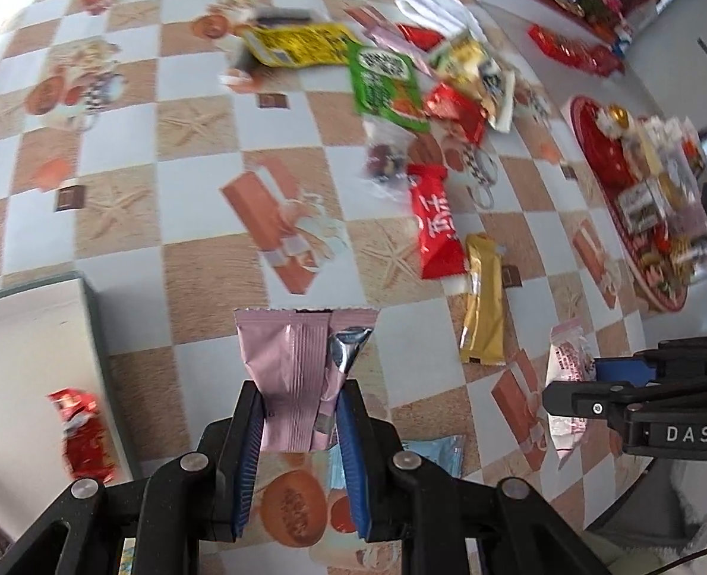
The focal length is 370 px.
**Question:** the surface at (x=545, y=122) further than 99 cm from cam
**Answer:** nope

**Question:** From the camera, how far is the surface at (x=508, y=458)?
**Answer:** Around 24.8 cm.

**Question:** Give me the range from the camera to the surface at (x=531, y=251).
**Answer:** I'd say 31.7 cm.

**Question:** How far is it from the surface at (x=296, y=156) over to the surface at (x=423, y=274)?
**Answer:** Just about 12.9 cm.

**Question:** Is the surface at (x=236, y=142) more than 54 cm from where the picture was taken?
**Answer:** nope

**Question:** In the actual world, the surface at (x=519, y=385) is how far from the surface at (x=545, y=122)?
**Answer:** Somewhere around 34.4 cm.

